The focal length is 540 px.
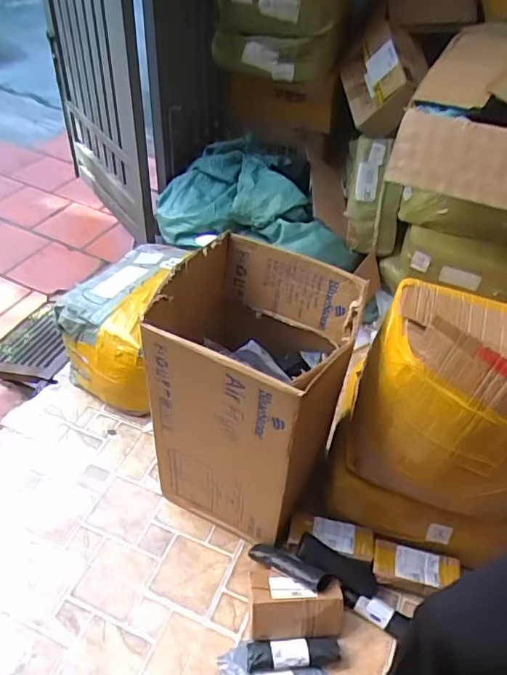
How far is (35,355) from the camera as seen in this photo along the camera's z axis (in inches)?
72.44

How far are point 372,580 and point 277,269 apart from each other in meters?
0.747

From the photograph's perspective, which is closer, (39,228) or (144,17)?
(144,17)

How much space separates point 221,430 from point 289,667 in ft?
1.731

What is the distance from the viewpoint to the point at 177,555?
131.3 centimetres

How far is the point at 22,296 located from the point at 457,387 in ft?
5.773

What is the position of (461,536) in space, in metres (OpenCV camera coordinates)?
(0.452, 0.433, 1.164)

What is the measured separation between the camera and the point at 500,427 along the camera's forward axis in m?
0.892

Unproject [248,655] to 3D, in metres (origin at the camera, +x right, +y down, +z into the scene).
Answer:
(-0.012, 0.677, 1.140)

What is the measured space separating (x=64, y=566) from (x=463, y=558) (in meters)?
0.958

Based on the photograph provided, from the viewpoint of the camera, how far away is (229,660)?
44.95 inches

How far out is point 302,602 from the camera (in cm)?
115.7

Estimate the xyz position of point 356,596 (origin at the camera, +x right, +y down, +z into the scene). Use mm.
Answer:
(236, 597, 1232)

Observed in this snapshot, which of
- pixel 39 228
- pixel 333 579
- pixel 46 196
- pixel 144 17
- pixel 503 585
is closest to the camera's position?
pixel 503 585

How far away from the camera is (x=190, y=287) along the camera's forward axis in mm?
1152

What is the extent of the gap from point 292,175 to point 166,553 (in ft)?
4.389

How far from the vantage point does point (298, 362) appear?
132.5 centimetres

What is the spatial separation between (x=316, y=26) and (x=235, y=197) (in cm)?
57.3

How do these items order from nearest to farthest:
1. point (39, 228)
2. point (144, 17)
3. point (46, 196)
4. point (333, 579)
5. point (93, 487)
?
point (333, 579) → point (93, 487) → point (144, 17) → point (39, 228) → point (46, 196)

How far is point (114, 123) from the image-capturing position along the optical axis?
210.4cm

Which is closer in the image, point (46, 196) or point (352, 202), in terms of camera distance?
point (352, 202)

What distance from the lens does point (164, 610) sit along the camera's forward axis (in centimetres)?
121.8

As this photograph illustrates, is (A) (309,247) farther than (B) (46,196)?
No
